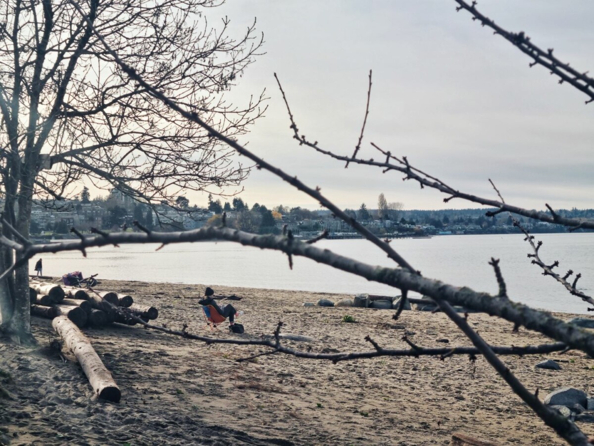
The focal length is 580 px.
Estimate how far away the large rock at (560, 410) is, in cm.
908.6
